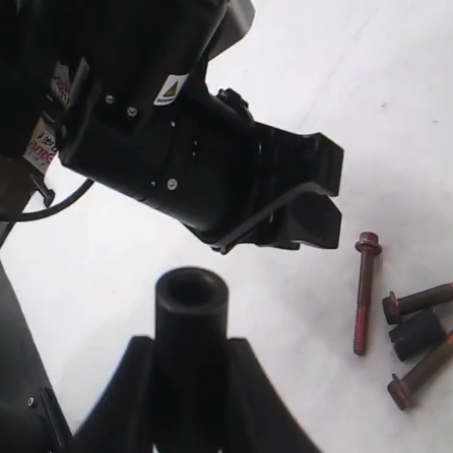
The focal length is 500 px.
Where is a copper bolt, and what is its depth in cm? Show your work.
Location: (369, 246)
Opposite edges: (366, 351), (369, 232)
Size in pixels = √((369 - 366)² + (351 - 232)²) = 119 px
True size ≈ 8.5 cm
Distance from the camera = focal length · true size / size in pixels = 500 · 8.5 / 119 = 35.7 cm
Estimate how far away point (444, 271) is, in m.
0.343
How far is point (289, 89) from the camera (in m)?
0.503
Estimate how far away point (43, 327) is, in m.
0.572
